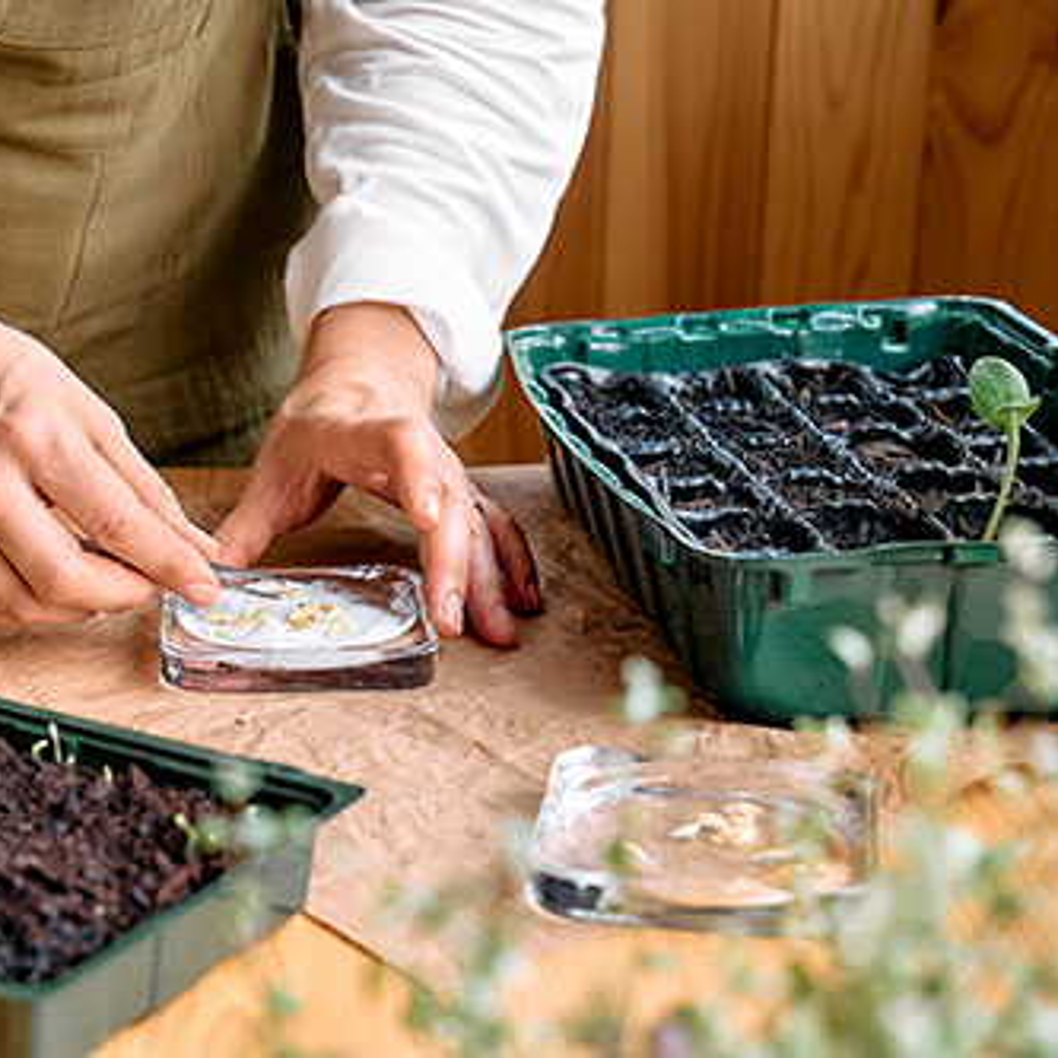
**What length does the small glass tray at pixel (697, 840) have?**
3.8 inches

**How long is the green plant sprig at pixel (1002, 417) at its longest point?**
2.3 inches

